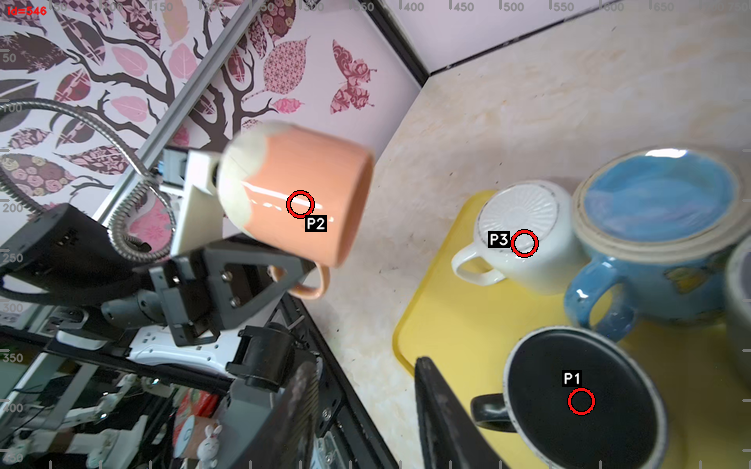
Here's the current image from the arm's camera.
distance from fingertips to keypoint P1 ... 155 mm
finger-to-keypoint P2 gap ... 97 mm
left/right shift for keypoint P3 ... 148 mm right
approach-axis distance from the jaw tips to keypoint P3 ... 141 mm
